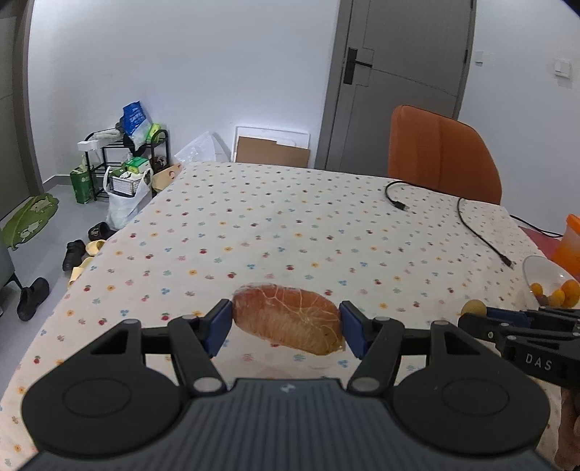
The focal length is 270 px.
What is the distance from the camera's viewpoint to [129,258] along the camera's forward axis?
9.54 inches

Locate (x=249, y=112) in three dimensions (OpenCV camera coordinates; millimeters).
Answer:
(-232, -804, 1531)

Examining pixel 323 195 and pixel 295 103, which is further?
pixel 295 103

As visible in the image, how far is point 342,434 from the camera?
0.043 meters

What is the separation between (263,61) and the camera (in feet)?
4.398

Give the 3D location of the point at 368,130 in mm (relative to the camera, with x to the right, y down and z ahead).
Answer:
(508, -697, 1530)

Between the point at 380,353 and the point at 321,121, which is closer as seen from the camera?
the point at 380,353

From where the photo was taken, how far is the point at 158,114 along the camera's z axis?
1526 millimetres

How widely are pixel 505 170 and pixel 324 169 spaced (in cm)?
111.5

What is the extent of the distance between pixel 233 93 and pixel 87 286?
1.587m

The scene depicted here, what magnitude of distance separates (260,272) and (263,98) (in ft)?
5.001

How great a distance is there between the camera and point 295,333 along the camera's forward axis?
0.429 ft

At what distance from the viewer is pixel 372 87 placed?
4.499 ft

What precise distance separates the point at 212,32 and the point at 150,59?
452 mm

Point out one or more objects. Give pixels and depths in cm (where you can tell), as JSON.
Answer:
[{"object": "spotted cloth", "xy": [253, 225], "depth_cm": 31.7}, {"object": "black cable", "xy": [505, 260]}]

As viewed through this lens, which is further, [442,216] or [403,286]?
[442,216]

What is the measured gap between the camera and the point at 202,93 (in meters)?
1.457

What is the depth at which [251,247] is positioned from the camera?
0.282 m
